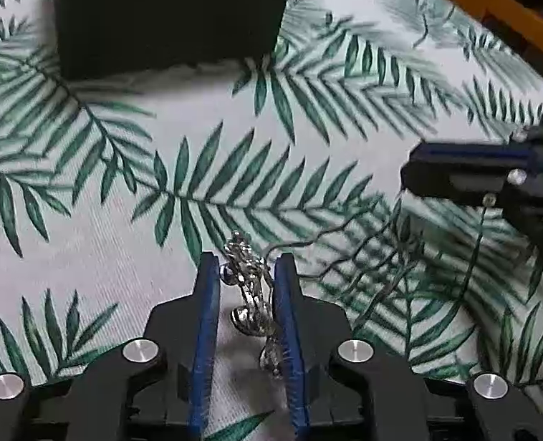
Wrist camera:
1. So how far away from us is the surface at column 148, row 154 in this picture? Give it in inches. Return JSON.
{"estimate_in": 7.4}
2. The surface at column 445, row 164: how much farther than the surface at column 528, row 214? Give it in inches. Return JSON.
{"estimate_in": 1.2}
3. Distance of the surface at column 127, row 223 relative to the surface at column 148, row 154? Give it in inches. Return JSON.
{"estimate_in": 1.5}
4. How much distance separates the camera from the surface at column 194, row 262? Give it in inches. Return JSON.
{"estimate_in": 6.4}
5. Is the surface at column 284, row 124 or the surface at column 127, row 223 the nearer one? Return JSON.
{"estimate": "surface at column 127, row 223"}
